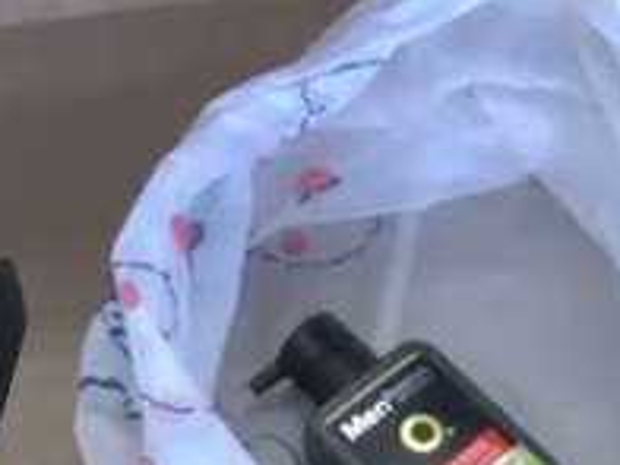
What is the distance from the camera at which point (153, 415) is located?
12.89 inches

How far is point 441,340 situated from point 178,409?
0.467 ft

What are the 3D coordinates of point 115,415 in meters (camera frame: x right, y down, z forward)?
(-0.070, 0.068, 0.381)

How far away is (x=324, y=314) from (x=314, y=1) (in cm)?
21.0

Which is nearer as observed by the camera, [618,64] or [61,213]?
[618,64]

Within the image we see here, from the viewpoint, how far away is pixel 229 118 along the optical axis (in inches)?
15.69

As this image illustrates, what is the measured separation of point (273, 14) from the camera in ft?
1.805

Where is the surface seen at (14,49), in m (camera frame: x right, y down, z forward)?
(-0.146, -0.089, 0.534)

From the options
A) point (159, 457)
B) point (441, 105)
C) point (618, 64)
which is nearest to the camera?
point (159, 457)

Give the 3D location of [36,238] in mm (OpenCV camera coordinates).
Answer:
(-120, 4, 469)

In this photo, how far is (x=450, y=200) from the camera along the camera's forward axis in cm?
47.2

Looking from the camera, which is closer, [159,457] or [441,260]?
[159,457]

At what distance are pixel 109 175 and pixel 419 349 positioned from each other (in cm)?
18.0

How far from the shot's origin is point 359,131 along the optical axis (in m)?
0.454

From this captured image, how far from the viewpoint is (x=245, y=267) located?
44.9 cm

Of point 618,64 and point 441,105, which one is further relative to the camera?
point 441,105

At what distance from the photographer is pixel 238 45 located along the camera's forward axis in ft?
1.767

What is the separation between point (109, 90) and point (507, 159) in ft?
0.638

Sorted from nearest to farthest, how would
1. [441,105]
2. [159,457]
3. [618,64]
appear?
[159,457]
[618,64]
[441,105]

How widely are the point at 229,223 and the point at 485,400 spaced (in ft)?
0.384

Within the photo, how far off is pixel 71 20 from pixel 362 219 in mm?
192

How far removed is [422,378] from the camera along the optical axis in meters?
0.383

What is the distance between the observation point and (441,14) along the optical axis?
0.408m
